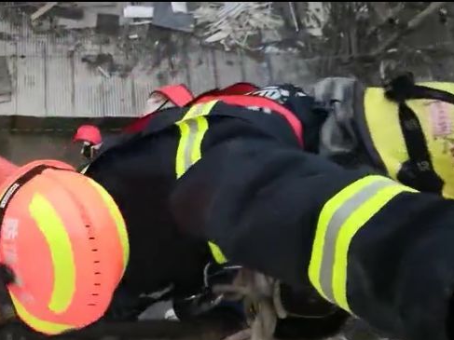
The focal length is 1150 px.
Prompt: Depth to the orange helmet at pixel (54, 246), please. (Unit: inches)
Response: 66.2 inches

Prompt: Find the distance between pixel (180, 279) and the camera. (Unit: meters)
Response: 1.882 meters

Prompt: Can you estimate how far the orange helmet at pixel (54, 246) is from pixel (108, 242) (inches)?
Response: 3.2 inches

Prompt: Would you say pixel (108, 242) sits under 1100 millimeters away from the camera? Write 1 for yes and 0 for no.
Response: 0

